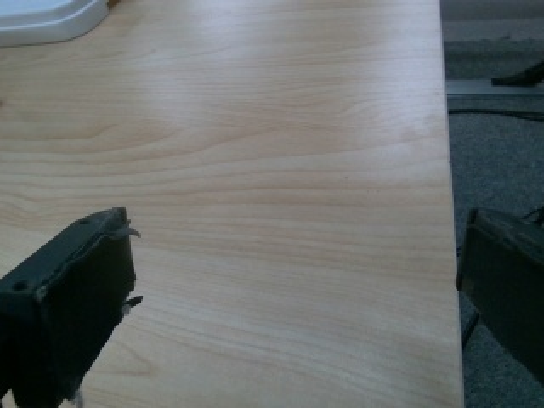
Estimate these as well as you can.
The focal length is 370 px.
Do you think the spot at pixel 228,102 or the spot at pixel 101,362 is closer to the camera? spot at pixel 101,362
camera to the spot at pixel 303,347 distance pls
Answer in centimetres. 12.9
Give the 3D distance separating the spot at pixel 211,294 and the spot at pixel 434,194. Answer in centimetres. 10.5
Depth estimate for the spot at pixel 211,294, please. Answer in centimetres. 14.8
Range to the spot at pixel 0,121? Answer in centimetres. 26.7
